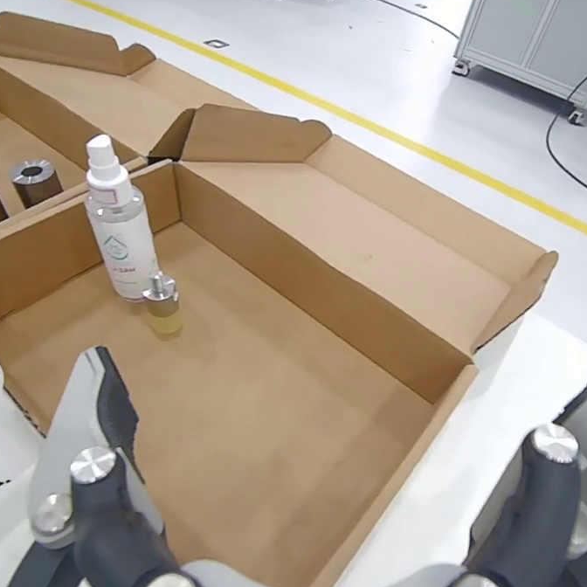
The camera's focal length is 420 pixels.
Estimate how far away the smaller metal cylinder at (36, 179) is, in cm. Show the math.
True span ≈ 3.9 cm
Endpoints: (15, 190), (55, 171)
Apparent span = √((55 − 15)² + (190 − 171)²) = 44 px
Depth = focal length × true span ÷ apparent span = 420 × 3.9 ÷ 44 = 37.2 cm
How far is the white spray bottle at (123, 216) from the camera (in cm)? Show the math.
True span ≈ 4.0 cm
Endpoints: (92, 227), (146, 209)
Apparent span = √((146 − 92)² + (227 − 209)²) = 57 px
Depth = focal length × true span ÷ apparent span = 420 × 4.0 ÷ 57 = 29.5 cm
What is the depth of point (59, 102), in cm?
42.3
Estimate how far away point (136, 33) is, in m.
2.226
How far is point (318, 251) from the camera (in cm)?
35.3
